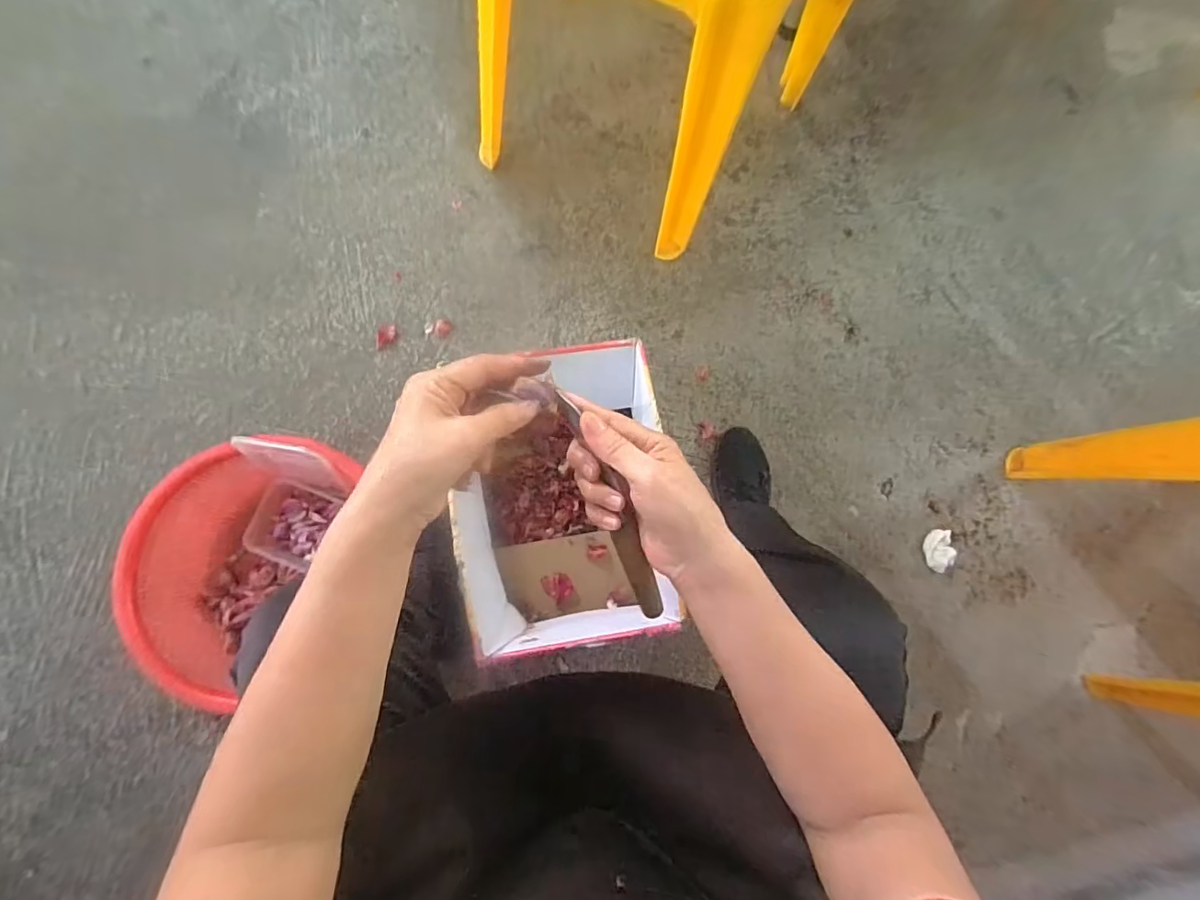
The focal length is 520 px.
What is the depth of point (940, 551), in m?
0.841
